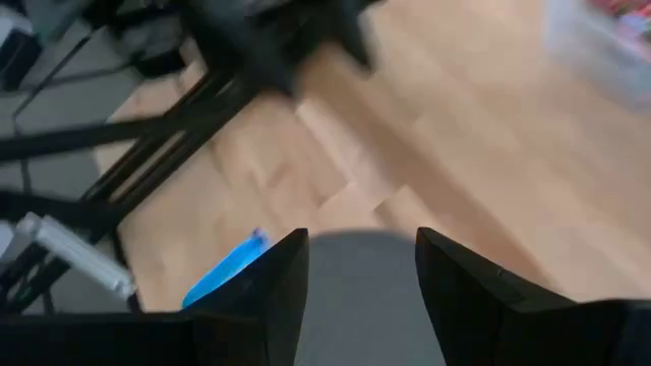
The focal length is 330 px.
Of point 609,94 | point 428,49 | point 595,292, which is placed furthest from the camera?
point 428,49

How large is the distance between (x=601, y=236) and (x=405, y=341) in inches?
7.14

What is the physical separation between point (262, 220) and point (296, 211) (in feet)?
0.147

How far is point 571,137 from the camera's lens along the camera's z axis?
28.4cm

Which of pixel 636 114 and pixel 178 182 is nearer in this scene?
pixel 636 114

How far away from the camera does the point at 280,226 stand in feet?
1.236

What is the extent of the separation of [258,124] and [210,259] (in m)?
0.179

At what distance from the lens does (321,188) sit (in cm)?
36.7

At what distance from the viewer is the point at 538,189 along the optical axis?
0.285 metres

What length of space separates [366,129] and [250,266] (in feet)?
0.988

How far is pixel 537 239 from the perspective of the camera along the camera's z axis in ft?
0.907

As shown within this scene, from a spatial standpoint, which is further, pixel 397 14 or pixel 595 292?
pixel 397 14

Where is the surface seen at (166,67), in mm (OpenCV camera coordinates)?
(-108, -76, 214)

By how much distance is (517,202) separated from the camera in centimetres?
28.8

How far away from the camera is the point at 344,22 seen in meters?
0.169

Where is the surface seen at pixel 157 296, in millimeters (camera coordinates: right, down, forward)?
(-226, 145, 424)

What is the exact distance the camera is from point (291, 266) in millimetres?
78
